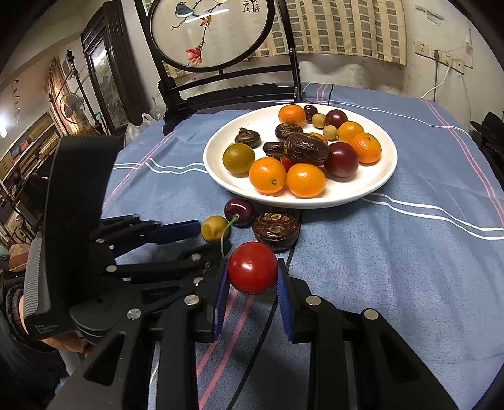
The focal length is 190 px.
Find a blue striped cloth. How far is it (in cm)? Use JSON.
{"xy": [394, 267], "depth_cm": 12.9}
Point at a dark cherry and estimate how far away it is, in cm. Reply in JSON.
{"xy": [240, 210], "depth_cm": 18.1}
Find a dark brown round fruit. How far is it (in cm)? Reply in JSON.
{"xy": [277, 231], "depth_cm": 15.6}
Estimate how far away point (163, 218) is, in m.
0.23
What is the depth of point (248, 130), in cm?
27.0
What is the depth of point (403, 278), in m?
0.12
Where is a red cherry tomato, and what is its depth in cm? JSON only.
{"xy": [252, 272], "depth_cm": 10.7}
